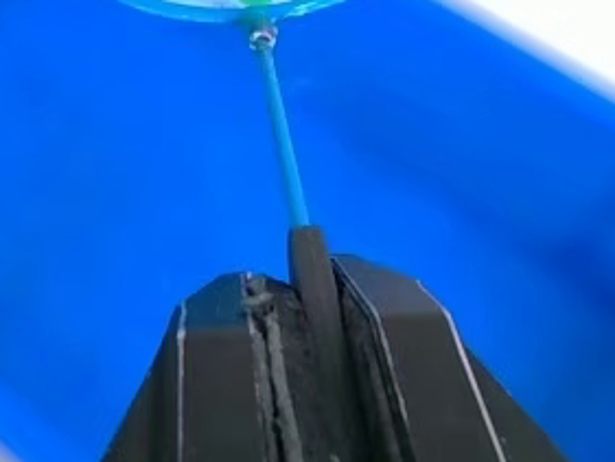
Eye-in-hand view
- If you measured straight from point column 235, row 445 to point column 303, row 268 with a ruler, what would you get? Reply in plain English.
- About 29 mm, straight-line.
- Is point column 602, row 215 nearer to the camera than point column 287, row 322, or the other way round? Reply in plain English.
- I'd say point column 287, row 322.
- What distance separates point column 314, row 246 from the camera? Reply in plain English.
- Roughly 90 mm.
- For this image, determine the depth of point column 307, row 390. Reply in plain English.
- I'd estimate 71 mm.
- point column 303, row 268 or point column 235, row 445 nearer to camera
Reply in plain English.
- Point column 235, row 445 is nearer the lens.
- What's the distance from my viewpoint to point column 279, row 408? Reply in plain English.
- About 68 mm.
